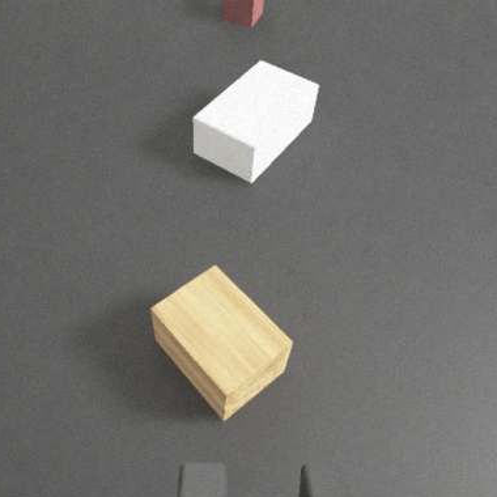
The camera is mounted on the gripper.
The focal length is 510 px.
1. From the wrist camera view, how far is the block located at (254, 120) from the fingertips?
about 19.4 cm
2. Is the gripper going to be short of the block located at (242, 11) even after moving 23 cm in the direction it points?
yep
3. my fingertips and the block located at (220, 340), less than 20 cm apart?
yep
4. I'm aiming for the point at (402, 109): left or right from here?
right
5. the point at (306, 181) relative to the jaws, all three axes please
3.7 cm to the right; 2.9 cm up; 18.3 cm forward
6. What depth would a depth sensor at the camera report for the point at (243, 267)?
about 24.4 cm
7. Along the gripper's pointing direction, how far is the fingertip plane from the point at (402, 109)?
about 23.9 cm
